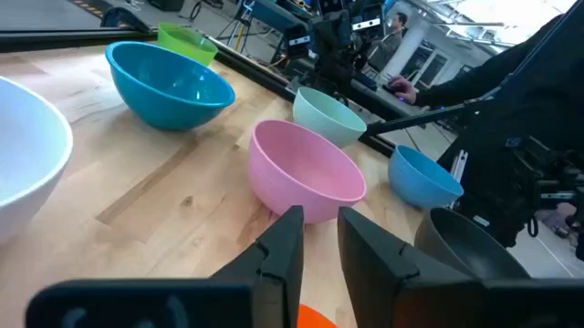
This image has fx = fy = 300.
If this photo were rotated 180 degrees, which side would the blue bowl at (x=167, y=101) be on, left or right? right
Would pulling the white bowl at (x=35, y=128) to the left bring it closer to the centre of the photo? no
